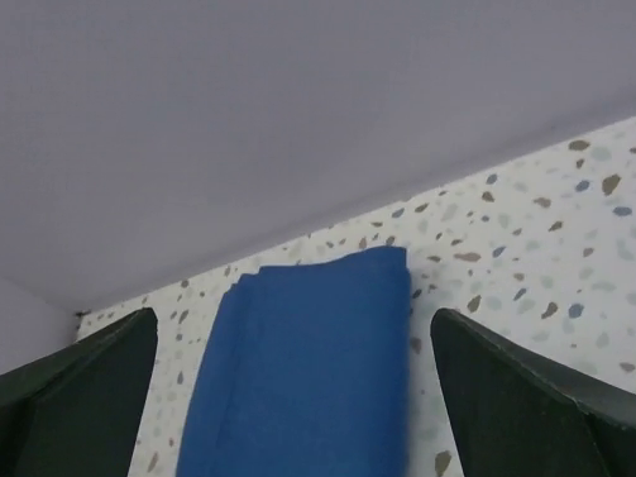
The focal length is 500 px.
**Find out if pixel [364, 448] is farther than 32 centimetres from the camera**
Yes.

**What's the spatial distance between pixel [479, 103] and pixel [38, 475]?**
57.4 centimetres.

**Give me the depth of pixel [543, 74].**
53.8 centimetres.

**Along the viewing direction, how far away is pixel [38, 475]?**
7.8 centimetres.

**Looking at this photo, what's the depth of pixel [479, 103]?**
57.0 centimetres.

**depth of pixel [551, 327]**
45.9 centimetres.

